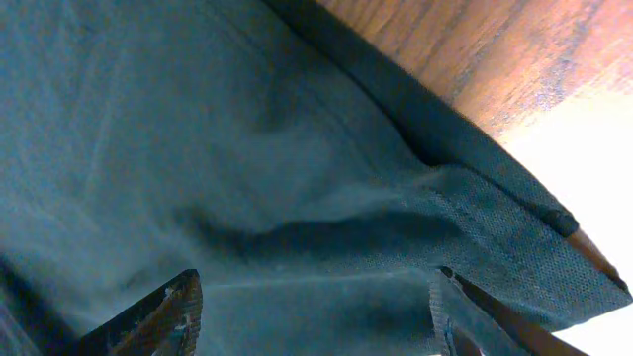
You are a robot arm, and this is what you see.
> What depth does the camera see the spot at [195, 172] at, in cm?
~16 centimetres
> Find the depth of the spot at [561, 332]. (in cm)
~12 centimetres
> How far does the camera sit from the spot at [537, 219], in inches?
~4 inches
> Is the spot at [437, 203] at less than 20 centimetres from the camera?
Yes
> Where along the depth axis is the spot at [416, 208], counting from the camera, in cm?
~12 centimetres
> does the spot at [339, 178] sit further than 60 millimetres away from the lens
Yes
